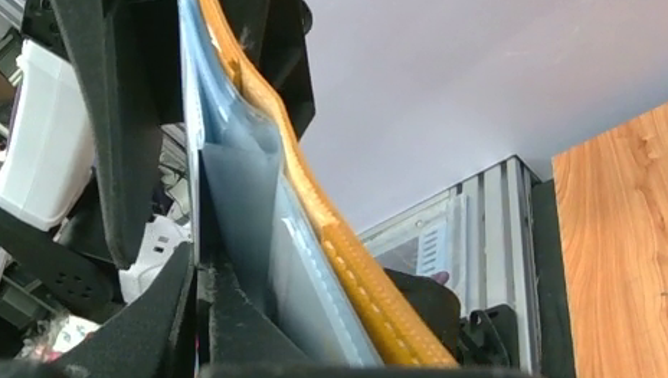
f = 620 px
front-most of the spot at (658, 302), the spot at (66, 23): the spot at (66, 23)
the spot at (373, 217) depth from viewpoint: 85.9cm
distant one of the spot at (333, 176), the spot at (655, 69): the spot at (333, 176)
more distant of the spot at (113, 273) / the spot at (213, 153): the spot at (113, 273)
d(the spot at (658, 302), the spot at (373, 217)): 40.1cm
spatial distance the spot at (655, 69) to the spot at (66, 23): 61.5cm
